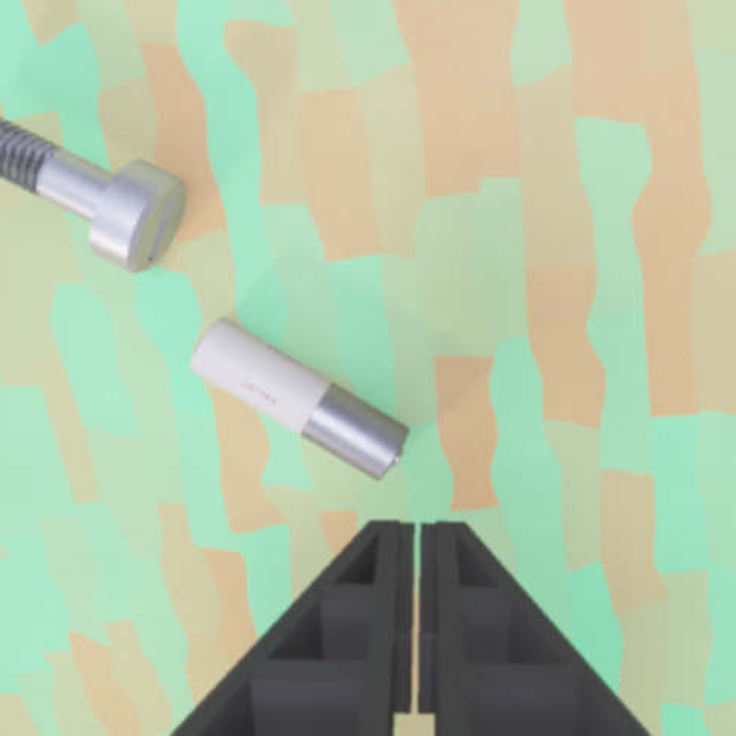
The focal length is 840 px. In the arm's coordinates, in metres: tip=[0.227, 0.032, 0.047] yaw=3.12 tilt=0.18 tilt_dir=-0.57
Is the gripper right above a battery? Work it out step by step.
Battery: at (299, 397)
Going straight down, the gripper lands at: (472, 371)
Offset right in the image: about -0.036 m
Offset up in the image: about -0.005 m
Image right, in the arm's axes = (cos(yaw), sin(yaw)) = (cos(3.12), sin(3.12)) = (-1.000, 0.022)
Image up, in the arm's axes = (-sin(yaw), cos(yaw)) = (-0.022, -1.000)
Move = offset right * image right + offset up * image up = -0.036 * (-1.000, 0.022) + (-0.005) * (-0.022, -1.000) = (0.036, 0.004) m
Goal = tip + move = (0.227, 0.032) + (0.036, 0.004) = (0.263, 0.036) m
Length of the move = sqrt(0.036^2 + 0.004^2) = 0.036 m
Lined up (within 0.02 m)? 0.036 >= 0.02, so no
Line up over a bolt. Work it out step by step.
Bolt: at (115, 206)
Going straight down, the gripper lands at: (472, 371)
Offset right in the image: about -0.071 m
Offset up in the image: about 0.037 m
Image right, in the arm's axes = (cos(yaw), sin(yaw)) = (cos(3.12), sin(3.12)) = (-1.000, 0.022)
Image up, in the arm's axes = (-sin(yaw), cos(yaw)) = (-0.022, -1.000)
Move = offset right * image right + offset up * image up = -0.071 * (-1.000, 0.022) + 0.037 * (-0.022, -1.000) = (0.070, -0.039) m
Goal = tip + move = (0.227, 0.032) + (0.070, -0.039) = (0.297, -0.007) m
Length of the move = sqrt(0.070^2 + (-0.039)^2) = 0.080 m
Lined up before the move (within 0.02 m)? 0.080 >= 0.02, so no
